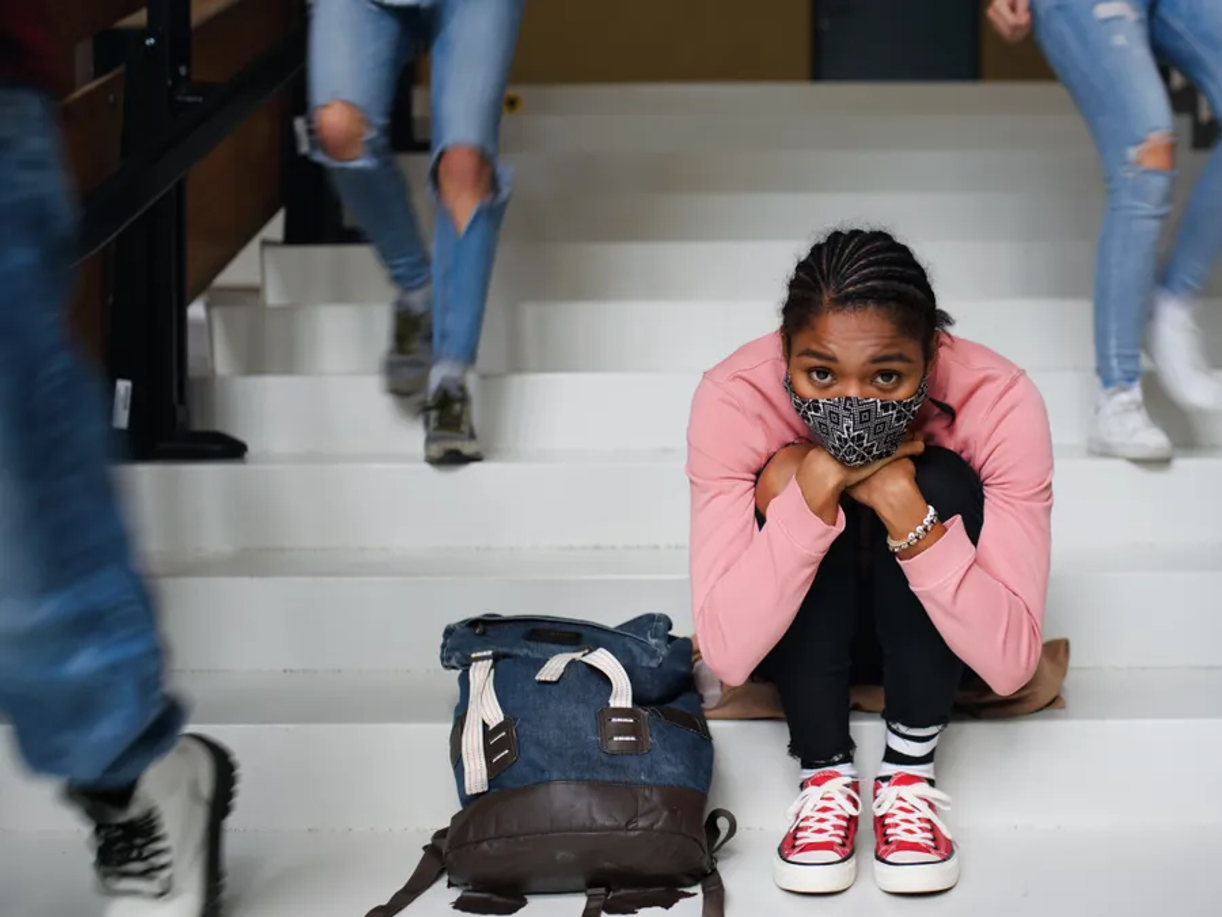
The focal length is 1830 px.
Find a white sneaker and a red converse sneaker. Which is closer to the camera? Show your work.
White sneaker: at (1181, 355), depth ≈ 277.3 cm
Red converse sneaker: at (913, 837), depth ≈ 214.1 cm
Depths: 214.1 < 277.3
Closer to the camera: red converse sneaker
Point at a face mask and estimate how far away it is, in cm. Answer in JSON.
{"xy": [858, 423], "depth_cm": 205.6}
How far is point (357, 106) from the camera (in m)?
2.672
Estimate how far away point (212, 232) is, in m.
3.454
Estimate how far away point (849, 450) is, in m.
2.077
